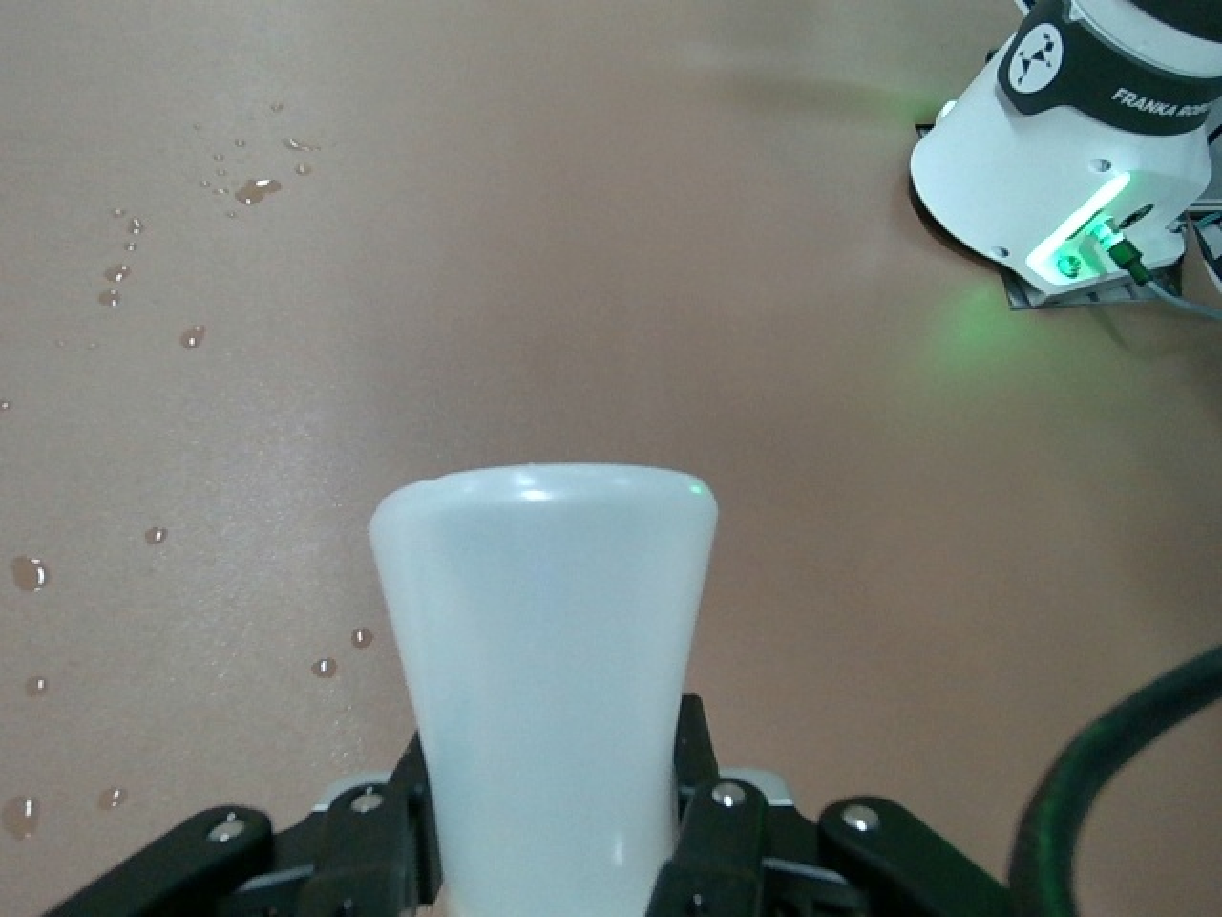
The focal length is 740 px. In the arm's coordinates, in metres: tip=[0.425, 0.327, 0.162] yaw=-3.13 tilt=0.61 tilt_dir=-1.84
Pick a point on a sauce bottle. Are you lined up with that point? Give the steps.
Sauce bottle: at (545, 667)
Where the gripper would land, going straight down: (566, 730)
Gap right in the image ≈ -0.010 m
Gap up in the image ≈ 0.005 m
Image right, in the arm's axes = (cos(yaw), sin(yaw)) = (cos(-3.13), sin(-3.13)) = (-1.000, -0.012)
Image up, in the arm's axes = (-sin(yaw), cos(yaw)) = (0.012, -1.000)
Move = gap right * image right + gap up * image up = -0.010 * (-1.000, -0.012) + 0.005 * (0.012, -1.000) = (0.010, -0.005) m
New position = tip + move = (0.425, 0.327) + (0.010, -0.005) = (0.435, 0.322) m
Distance to move = sqrt(0.010^2 + (-0.005)^2) = 0.011 m
Lined up (within 0.02 m)? 0.011 < 0.02, so yes
